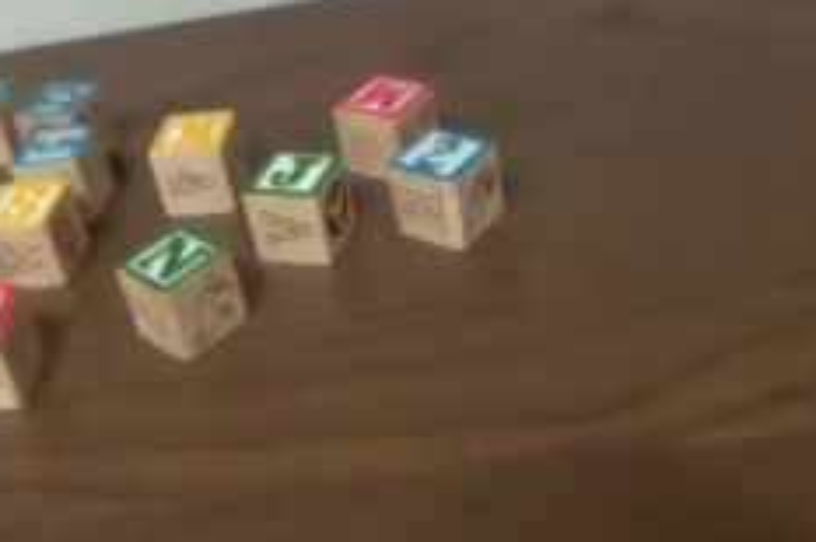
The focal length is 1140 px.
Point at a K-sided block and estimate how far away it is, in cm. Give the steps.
Location: (299, 190)
Endpoints: (299, 155), (299, 264)
Apparent size = 264 - 155 = 109 px
Real size ≈ 3.9 cm
Depth = focal length × real size / apparent size = 1140 × 3.9 / 109 = 40.8 cm
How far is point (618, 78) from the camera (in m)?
0.490
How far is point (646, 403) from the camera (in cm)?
32.8
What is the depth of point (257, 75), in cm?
55.7
